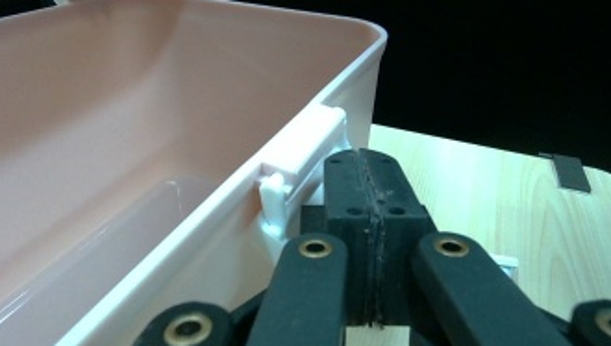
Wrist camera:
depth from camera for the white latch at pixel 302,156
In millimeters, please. around 80 millimeters
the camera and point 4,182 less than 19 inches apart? yep
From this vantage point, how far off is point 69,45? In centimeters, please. around 20.7 centimeters
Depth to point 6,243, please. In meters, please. around 0.207 meters
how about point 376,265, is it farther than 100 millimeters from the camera nope
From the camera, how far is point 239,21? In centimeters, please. around 21.2 centimeters
